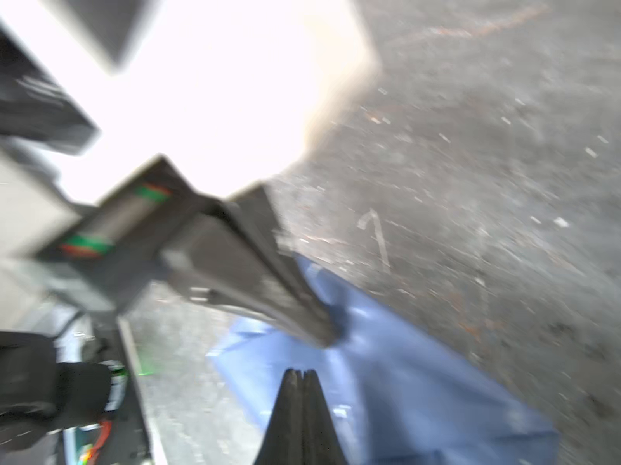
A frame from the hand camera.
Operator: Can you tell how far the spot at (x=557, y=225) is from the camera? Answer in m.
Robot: 0.223 m
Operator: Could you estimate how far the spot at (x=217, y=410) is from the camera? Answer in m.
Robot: 0.269 m
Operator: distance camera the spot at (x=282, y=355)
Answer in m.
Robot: 0.126 m
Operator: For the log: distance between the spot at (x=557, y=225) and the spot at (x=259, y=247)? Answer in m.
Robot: 0.256 m
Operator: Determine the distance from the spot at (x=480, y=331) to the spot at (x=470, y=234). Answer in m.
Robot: 0.080 m
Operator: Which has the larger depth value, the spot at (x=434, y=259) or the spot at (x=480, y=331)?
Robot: The spot at (x=434, y=259)
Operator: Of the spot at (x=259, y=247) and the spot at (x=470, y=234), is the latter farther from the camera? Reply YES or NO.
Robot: YES
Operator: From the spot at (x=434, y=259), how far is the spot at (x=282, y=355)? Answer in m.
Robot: 0.182 m
